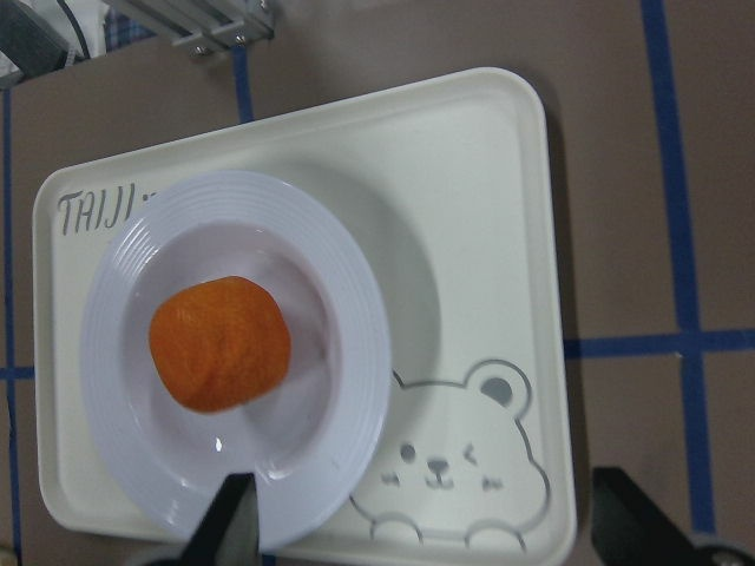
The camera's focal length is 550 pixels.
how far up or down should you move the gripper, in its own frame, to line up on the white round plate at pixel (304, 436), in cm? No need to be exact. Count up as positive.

-5

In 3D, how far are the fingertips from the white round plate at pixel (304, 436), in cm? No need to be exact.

18

